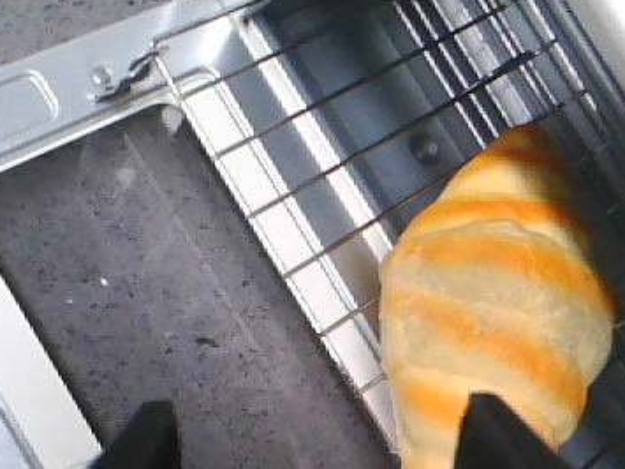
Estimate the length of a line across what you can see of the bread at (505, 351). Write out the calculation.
Actual size ≈ 7.3 cm
Opposite edges: (386, 370), (610, 336)
Apparent size = √((610 − 386)² + (370 − 336)²) = 227 px
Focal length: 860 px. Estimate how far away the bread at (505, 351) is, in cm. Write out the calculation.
Distance = focal length × actual size / apparent size = 860 × 7.3 / 227 = 27.7 cm
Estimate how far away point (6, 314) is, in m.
0.28
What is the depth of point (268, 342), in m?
0.35
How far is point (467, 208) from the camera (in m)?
0.28
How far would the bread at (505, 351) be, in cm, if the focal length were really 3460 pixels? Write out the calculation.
Distance = focal length × actual size / apparent size = 3460 × 7.3 / 227 = 111.3 cm
